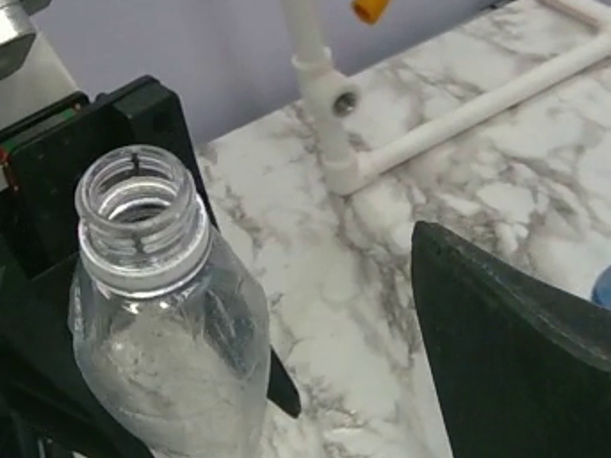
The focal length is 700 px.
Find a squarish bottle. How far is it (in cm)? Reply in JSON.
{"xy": [166, 309], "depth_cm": 16.8}
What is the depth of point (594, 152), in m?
0.676
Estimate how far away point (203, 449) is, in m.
0.202
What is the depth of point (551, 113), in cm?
72.8
